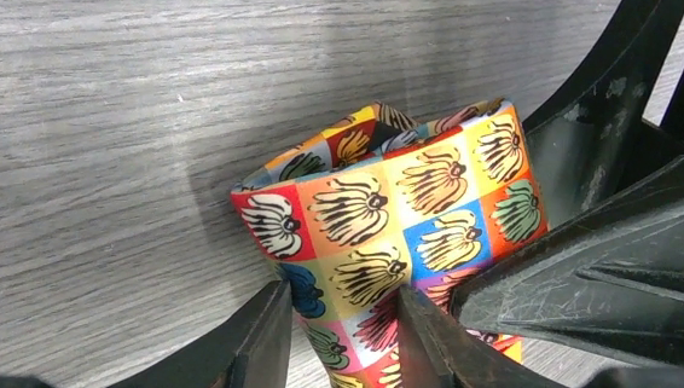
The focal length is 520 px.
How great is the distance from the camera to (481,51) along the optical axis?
208mm

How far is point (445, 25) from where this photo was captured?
0.19m

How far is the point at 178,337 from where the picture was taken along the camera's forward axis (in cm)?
14.9

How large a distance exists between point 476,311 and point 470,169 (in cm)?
3.9

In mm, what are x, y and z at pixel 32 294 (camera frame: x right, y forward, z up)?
(-74, 123, -24)

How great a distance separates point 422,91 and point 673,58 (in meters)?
0.22

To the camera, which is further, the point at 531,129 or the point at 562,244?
the point at 531,129

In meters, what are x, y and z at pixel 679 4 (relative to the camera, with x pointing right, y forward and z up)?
(0.112, 0.175, 0.063)

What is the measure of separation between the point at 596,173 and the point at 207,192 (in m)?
0.14

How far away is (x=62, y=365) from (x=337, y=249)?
76 millimetres

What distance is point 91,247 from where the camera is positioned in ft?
0.43

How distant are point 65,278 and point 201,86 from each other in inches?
2.33

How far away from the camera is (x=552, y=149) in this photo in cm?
18.8

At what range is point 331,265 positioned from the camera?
0.14 metres

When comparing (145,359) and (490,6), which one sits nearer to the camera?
(145,359)

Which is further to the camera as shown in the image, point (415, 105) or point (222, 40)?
point (415, 105)

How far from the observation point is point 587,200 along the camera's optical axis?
195 millimetres

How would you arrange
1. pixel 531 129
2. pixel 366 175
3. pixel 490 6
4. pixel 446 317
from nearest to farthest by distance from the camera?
pixel 446 317, pixel 366 175, pixel 531 129, pixel 490 6

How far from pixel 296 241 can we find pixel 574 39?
0.19 m

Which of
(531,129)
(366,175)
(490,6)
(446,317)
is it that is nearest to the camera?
(446,317)

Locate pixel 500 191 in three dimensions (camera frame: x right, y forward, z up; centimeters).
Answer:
(4.4, 14.4, 0.1)

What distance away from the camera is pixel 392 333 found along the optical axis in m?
0.15

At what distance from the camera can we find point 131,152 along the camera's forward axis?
0.13 m
